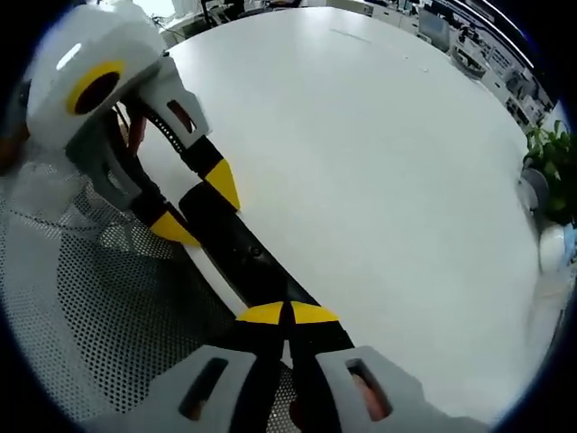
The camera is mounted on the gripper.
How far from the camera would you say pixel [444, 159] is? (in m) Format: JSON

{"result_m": 0.179}

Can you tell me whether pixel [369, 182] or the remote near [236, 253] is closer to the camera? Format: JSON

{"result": "remote near [236, 253]"}

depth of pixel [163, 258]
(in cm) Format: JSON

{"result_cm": 15.2}

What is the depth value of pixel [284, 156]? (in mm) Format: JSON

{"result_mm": 185}

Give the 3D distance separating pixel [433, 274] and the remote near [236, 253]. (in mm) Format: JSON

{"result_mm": 186}

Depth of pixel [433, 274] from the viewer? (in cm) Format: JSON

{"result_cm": 13.9}

